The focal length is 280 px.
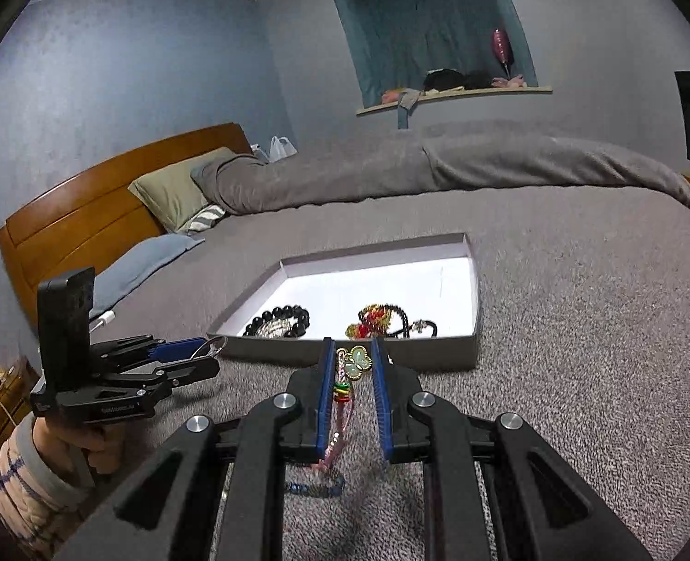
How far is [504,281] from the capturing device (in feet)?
0.919

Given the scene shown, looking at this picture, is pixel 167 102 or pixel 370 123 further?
pixel 370 123

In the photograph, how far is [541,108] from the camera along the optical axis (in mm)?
1428

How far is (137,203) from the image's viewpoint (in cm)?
111.5

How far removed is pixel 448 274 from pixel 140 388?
1.087 ft

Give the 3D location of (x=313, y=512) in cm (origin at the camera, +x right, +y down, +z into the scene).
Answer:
(-2.0, 14.1, 12.9)

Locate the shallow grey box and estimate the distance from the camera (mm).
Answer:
(475,294), 242 mm

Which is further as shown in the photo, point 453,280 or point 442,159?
point 442,159

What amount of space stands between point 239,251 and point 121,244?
875mm

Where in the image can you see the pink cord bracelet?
(340, 413)

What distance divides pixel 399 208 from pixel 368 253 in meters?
0.279

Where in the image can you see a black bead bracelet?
(276, 320)

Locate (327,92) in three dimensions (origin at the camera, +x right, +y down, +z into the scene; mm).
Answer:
(-157, -1615, 2058)

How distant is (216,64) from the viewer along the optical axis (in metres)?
1.522

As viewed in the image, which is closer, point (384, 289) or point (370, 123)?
point (384, 289)

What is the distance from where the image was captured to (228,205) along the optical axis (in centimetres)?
115.5

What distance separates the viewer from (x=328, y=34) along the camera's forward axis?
5.674 feet

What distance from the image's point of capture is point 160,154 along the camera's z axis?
123.0cm

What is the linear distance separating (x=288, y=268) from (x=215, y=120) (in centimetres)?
179.8

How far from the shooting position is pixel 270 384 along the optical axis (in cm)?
24.9
